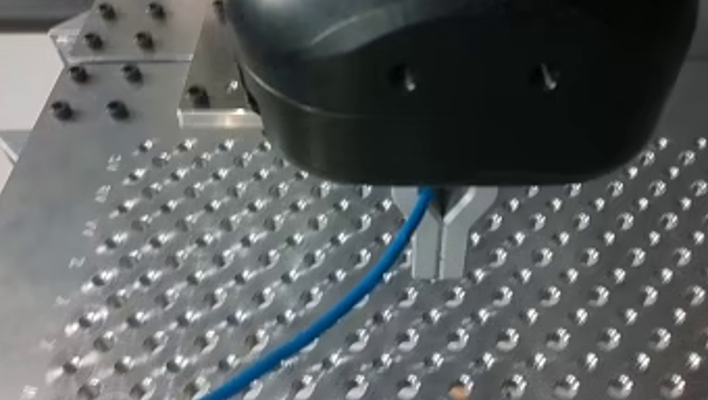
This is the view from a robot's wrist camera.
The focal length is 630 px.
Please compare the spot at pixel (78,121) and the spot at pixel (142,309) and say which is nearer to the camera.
Should be the spot at pixel (142,309).

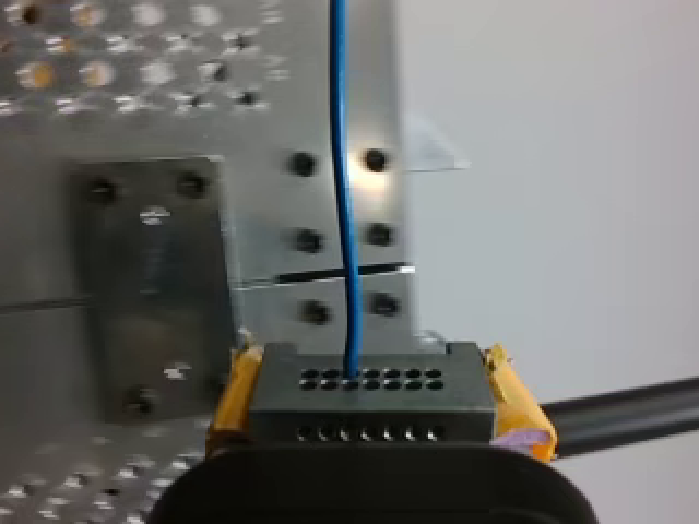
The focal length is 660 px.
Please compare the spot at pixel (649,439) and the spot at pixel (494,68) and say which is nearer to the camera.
Should be the spot at pixel (494,68).

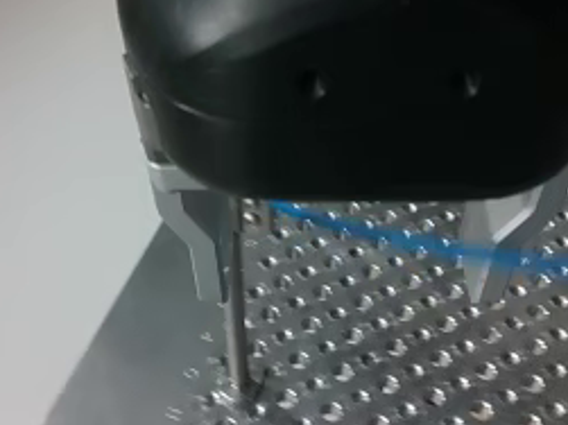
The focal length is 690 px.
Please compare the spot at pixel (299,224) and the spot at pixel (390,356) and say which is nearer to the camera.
Should be the spot at pixel (390,356).

